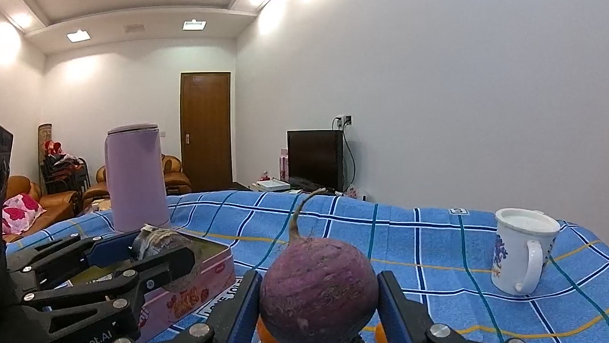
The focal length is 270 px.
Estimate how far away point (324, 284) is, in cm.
9.3
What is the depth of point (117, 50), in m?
2.973
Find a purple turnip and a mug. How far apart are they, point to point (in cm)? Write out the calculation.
Purple turnip: pixel (320, 290), depth ≈ 9.2 cm
Mug: pixel (527, 234), depth ≈ 25.1 cm
Offset across the image ≈ 24.7 cm
Depth offset = 25.1 − 9.2 = 15.9 cm
Total distance = √(offset across the image² + depth offset²) = √(24.7² + 15.9²) = 29.4 cm
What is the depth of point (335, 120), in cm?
204.5
